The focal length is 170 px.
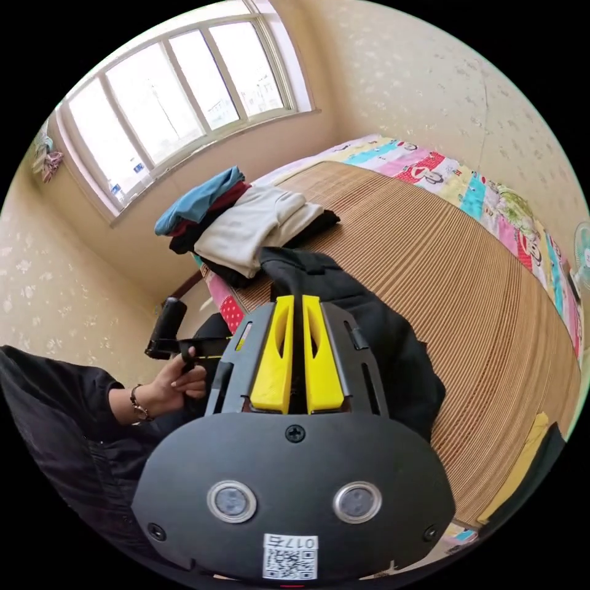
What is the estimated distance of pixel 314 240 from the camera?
412 millimetres

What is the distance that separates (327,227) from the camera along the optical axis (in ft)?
1.36

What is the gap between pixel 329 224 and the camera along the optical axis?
40.7cm

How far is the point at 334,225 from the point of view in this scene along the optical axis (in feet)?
1.37

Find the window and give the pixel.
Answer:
(178,104)
